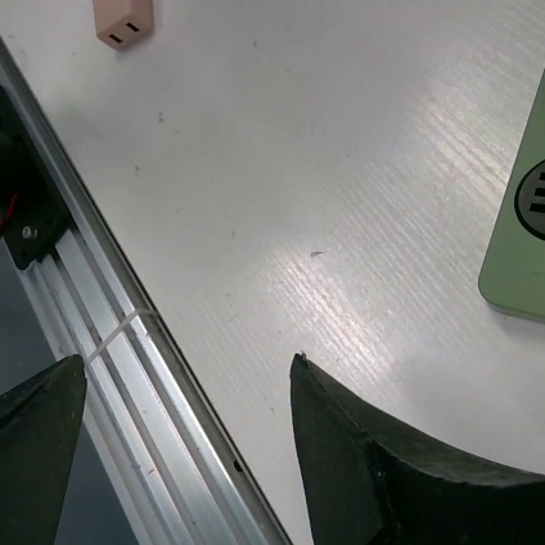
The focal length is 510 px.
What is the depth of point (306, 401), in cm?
12.3
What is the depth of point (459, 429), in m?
0.235
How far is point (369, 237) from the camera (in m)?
0.270
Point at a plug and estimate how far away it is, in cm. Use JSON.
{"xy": [113, 25], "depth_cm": 37.5}
